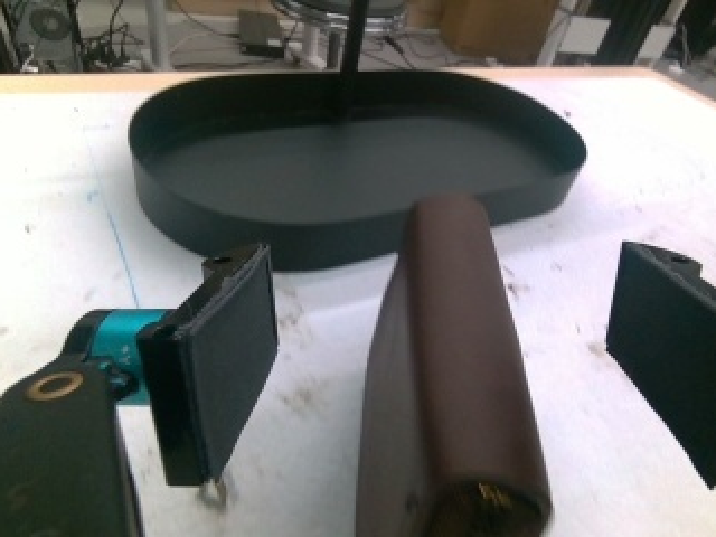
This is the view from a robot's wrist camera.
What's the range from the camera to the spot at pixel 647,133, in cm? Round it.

46 centimetres

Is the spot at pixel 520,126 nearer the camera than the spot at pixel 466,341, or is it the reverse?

the spot at pixel 466,341

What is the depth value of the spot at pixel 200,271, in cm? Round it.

23 centimetres

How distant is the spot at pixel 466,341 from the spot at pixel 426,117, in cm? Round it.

31 centimetres

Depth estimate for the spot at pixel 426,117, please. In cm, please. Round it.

38 centimetres

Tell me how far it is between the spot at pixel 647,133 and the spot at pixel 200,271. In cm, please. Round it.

45 centimetres

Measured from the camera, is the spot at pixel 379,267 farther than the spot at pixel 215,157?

no

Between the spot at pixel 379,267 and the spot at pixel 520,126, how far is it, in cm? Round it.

21 centimetres

